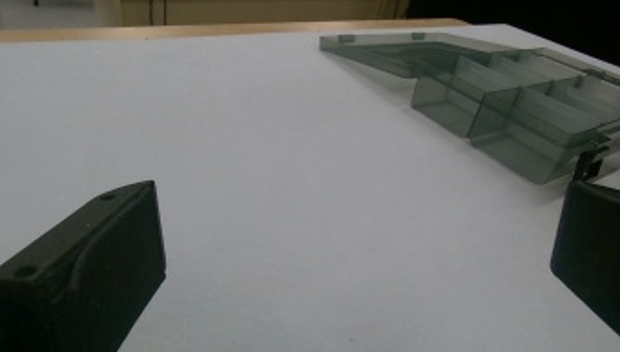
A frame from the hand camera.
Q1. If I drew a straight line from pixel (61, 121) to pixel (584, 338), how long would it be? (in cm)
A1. 30.5 centimetres.

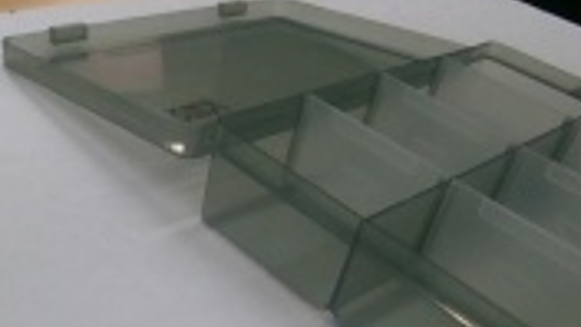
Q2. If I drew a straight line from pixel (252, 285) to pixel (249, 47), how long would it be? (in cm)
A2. 19.3 centimetres.

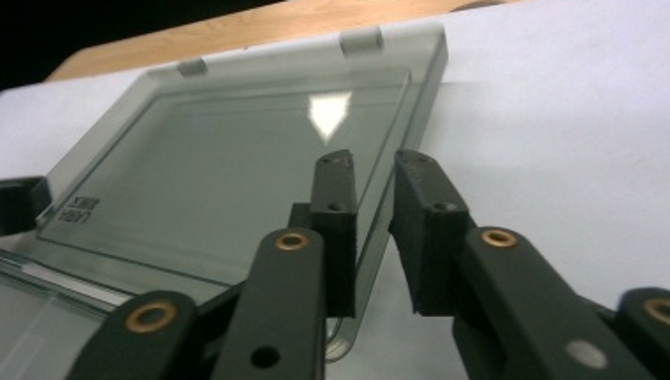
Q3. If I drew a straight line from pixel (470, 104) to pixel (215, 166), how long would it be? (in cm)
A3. 13.1 centimetres.

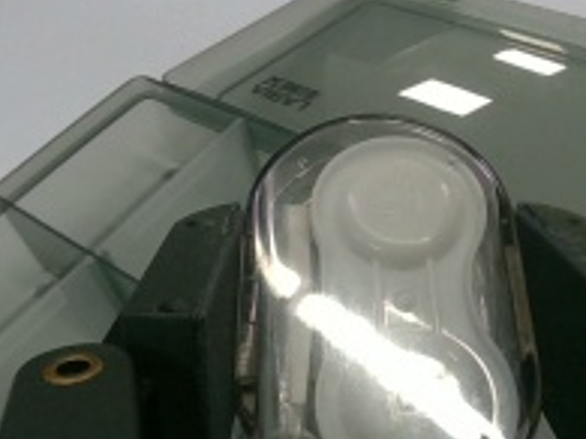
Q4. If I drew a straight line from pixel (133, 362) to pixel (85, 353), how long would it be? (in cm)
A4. 0.5 centimetres.

